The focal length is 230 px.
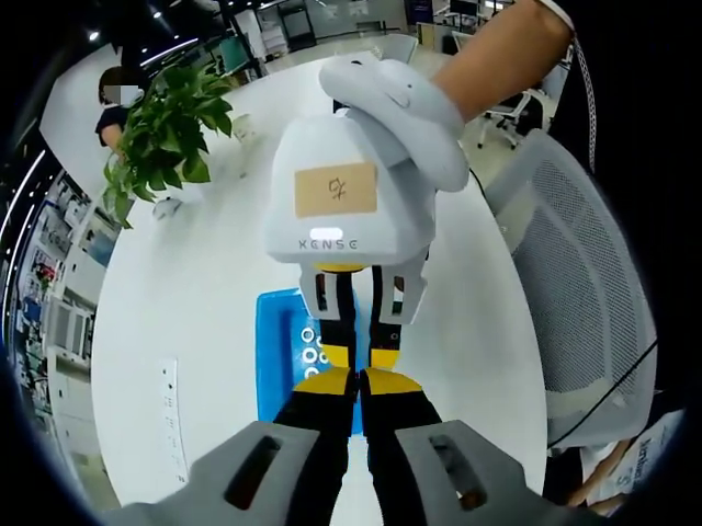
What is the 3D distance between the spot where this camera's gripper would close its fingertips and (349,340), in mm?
48

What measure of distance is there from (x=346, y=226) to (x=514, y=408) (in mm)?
308

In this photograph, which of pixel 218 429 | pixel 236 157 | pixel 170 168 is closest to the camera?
pixel 218 429

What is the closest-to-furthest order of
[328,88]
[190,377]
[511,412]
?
[328,88] → [511,412] → [190,377]

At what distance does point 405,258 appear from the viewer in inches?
2.94

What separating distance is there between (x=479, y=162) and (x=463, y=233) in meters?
1.405

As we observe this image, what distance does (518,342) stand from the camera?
0.770 ft

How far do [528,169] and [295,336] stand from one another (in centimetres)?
41.9

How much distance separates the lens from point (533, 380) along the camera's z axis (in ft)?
0.674

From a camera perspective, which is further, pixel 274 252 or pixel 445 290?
pixel 445 290

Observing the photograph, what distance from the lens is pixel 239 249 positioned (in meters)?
0.377

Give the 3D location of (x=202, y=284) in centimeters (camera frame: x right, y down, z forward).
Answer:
(-28.1, 3.8, 35.7)

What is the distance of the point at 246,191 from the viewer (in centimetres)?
45.1

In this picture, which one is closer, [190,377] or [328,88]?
[328,88]

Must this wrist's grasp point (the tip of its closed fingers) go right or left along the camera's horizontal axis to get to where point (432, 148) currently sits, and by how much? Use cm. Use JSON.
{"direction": "right", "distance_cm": 1.9}

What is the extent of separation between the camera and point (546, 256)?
0.871 feet

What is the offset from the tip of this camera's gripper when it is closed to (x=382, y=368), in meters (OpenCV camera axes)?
(0.017, 0.021, 0.047)

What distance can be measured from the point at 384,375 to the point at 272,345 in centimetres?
20.7

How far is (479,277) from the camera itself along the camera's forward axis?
28.5 centimetres

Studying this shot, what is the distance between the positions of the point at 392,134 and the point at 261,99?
42.53 inches

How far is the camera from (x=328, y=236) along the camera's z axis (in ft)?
0.229

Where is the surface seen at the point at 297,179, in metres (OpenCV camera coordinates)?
(-0.018, -0.027, 0.069)

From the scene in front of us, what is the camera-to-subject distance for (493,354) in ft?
0.777

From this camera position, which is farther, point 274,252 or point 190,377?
point 190,377

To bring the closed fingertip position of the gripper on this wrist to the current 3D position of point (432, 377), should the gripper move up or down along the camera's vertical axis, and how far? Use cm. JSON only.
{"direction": "down", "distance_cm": 7.7}

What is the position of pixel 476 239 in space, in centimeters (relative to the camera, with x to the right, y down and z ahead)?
(18.1, -3.6, 31.3)

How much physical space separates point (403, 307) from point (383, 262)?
3.26 inches
